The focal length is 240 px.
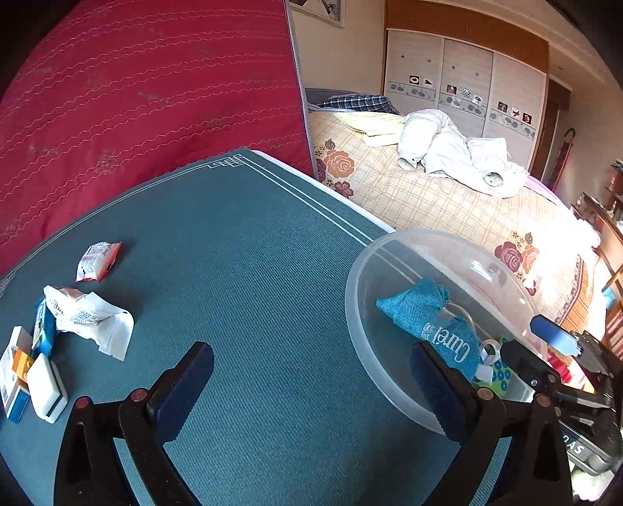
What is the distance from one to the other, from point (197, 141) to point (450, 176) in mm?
896

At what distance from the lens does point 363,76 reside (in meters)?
2.180

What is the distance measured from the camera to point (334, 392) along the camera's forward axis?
0.169 m

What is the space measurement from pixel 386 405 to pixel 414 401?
37 mm

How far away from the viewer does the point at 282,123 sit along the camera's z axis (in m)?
0.646

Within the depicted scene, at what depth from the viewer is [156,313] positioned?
8.07 inches

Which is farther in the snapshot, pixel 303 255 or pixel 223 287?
pixel 303 255

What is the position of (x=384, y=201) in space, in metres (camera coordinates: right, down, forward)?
(0.281, -0.286, 0.889)

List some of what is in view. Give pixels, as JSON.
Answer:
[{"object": "wrappers", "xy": [88, 323]}]

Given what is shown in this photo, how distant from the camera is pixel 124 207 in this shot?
34.4 centimetres

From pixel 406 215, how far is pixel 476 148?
500 mm

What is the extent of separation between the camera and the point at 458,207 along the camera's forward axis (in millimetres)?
776

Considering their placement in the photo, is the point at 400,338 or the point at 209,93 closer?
the point at 400,338

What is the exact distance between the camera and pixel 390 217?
34.96 inches

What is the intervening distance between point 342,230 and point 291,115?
58.8 cm

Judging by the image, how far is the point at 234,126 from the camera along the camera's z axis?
0.554 meters

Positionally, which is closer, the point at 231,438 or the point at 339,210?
the point at 231,438

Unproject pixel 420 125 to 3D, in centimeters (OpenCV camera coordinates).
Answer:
(45.0, -62.5, 79.2)
